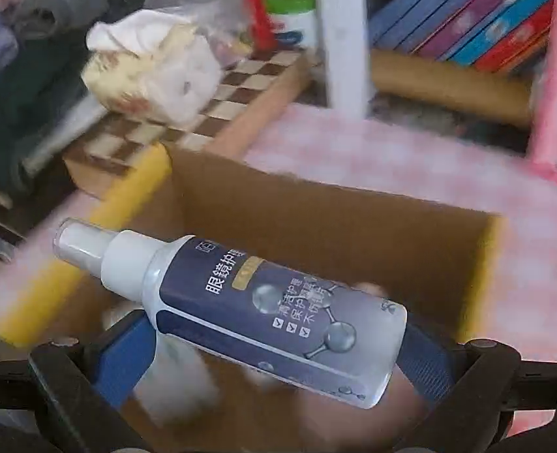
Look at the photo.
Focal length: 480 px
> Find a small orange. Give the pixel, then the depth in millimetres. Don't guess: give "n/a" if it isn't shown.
n/a
> Relative to the camera, is the spot at [543, 306] farther off than the spot at [239, 93]?
No
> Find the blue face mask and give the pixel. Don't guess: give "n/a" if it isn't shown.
n/a
> Point to a dark blue spray bottle, then give the depth in millimetres. Don't guess: give "n/a" if it isn't shown.
[261, 310], 121 mm
